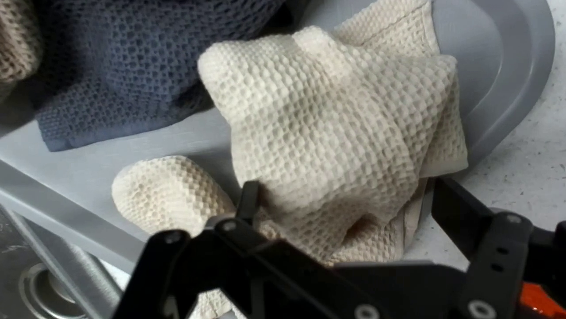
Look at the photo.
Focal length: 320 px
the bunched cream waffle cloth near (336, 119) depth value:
15 centimetres
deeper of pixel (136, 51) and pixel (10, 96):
pixel (10, 96)
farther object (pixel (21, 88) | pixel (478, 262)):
pixel (21, 88)
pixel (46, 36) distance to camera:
18 centimetres
